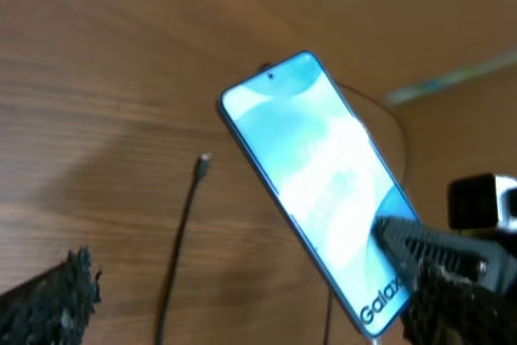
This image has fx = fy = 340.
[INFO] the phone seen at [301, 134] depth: 195 millimeters
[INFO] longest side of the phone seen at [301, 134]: 157 millimeters
